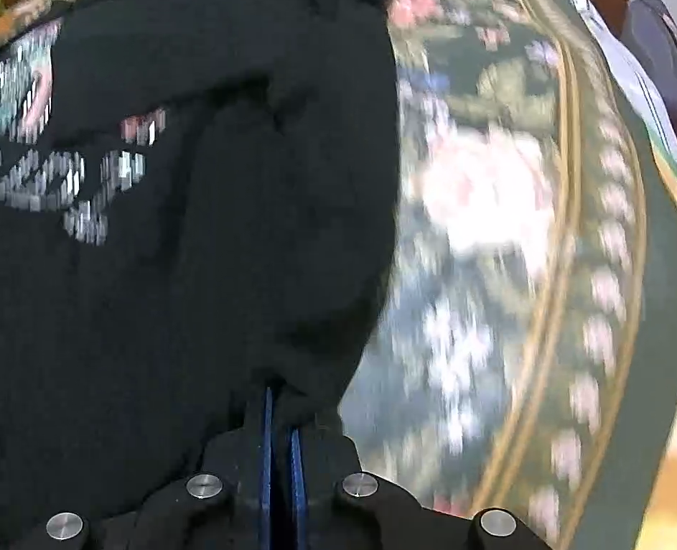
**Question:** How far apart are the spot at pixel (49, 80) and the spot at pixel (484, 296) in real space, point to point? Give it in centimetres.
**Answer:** 23.0 cm.

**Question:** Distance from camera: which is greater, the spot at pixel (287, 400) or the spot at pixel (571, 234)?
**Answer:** The spot at pixel (571, 234).

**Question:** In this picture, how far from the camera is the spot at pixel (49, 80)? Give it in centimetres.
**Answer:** 18.2 cm.

